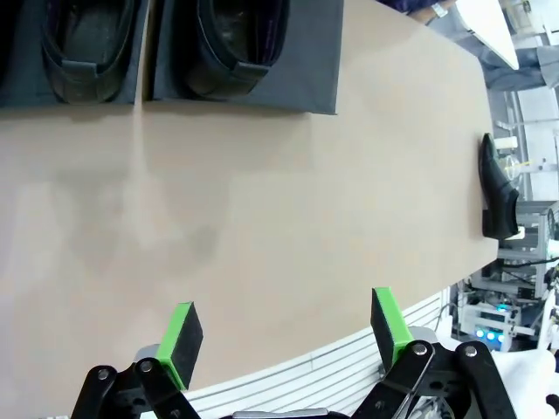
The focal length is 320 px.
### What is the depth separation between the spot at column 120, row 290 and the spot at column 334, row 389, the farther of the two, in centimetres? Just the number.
33.7

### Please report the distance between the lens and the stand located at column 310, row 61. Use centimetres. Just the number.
33.0

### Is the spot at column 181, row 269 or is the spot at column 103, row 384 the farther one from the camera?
spot at column 181, row 269

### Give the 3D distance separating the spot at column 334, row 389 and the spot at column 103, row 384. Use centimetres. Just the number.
68.3

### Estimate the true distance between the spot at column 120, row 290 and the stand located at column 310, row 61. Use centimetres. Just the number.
33.0

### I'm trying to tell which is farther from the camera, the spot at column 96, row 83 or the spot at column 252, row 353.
spot at column 252, row 353

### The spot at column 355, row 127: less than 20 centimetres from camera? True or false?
false

